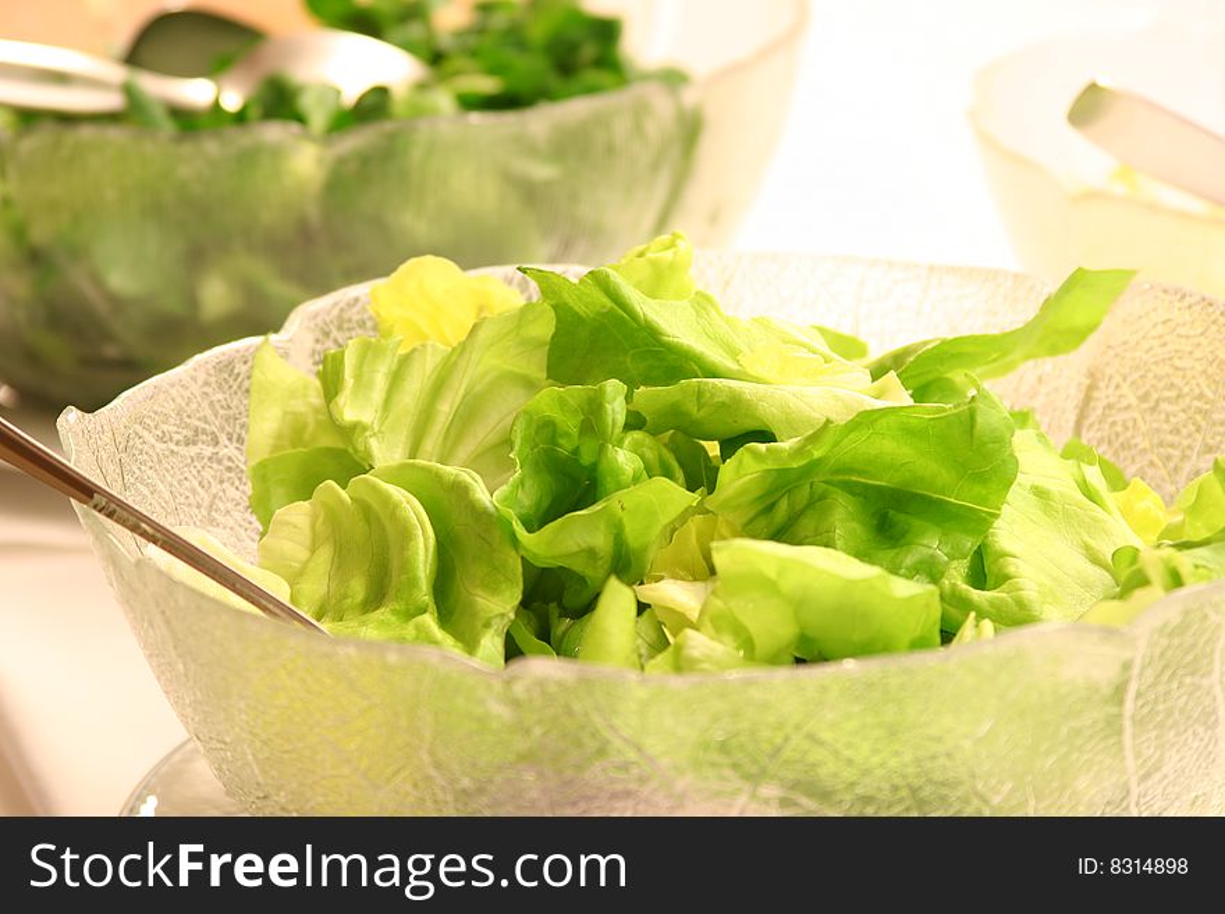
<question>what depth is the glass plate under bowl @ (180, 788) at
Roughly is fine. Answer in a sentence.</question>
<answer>In this image, the depth of the glass plate under bowl @ (180, 788) is roughly 58 centimeters.</answer>
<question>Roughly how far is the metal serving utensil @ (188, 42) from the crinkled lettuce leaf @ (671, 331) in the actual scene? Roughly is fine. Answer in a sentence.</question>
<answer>The metal serving utensil @ (188, 42) and the crinkled lettuce leaf @ (671, 331) sit about 45 centimeters from each other.</answer>
